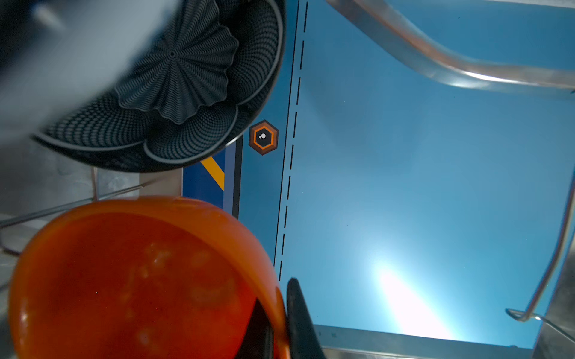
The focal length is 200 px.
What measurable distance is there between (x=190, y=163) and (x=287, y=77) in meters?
0.241

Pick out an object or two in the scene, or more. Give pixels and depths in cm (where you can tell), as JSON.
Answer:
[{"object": "dark blue petal-shaped bowl", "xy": [174, 78], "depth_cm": 11.7}, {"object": "orange bowl", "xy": [124, 280]}]

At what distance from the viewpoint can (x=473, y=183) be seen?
0.973 ft

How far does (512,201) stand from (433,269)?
14.5cm

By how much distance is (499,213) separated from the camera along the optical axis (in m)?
0.302

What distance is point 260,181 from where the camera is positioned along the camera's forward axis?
1.028 ft

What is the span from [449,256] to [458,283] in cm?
5.0

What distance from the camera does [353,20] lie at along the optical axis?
13.4cm

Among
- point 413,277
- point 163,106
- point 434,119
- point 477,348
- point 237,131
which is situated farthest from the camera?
point 413,277

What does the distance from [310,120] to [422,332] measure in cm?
38.9

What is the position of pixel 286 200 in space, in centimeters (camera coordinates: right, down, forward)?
(0.8, 3.7, 31.7)

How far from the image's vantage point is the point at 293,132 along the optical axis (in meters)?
0.299

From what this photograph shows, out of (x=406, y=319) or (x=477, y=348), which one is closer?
(x=477, y=348)

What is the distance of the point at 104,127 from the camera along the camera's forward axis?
9.2cm

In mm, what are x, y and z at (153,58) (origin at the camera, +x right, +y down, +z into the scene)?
(-71, -61, 113)

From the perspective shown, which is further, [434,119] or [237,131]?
[434,119]

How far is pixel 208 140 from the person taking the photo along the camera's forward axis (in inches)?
3.61

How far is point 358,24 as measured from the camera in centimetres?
13.4
